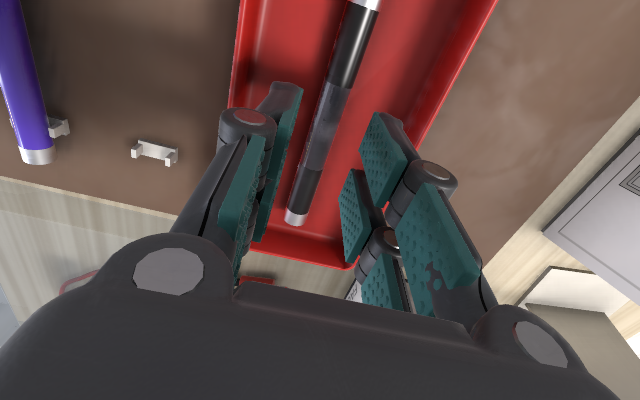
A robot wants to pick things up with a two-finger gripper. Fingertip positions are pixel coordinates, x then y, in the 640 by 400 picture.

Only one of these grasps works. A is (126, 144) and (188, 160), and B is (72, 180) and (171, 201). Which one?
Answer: A

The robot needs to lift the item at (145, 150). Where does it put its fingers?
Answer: [[111, 129], [201, 170]]

